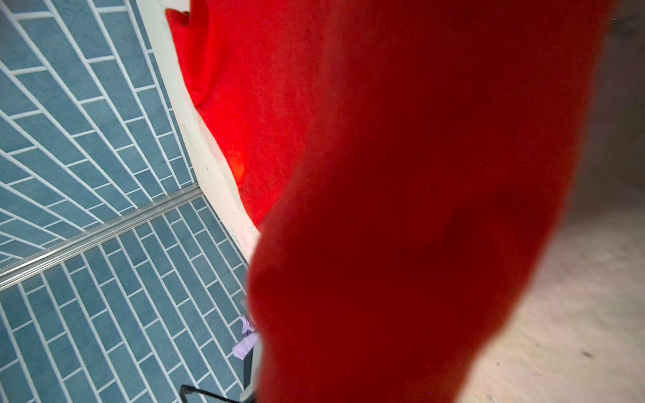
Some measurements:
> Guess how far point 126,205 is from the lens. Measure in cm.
roughly 63.1 centimetres
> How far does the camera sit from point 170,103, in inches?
roughly 19.0 inches
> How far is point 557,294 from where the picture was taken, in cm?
roughly 7.7 centimetres
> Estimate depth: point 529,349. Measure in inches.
roughly 3.7 inches
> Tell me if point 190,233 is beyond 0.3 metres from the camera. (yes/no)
yes
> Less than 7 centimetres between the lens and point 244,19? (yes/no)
no
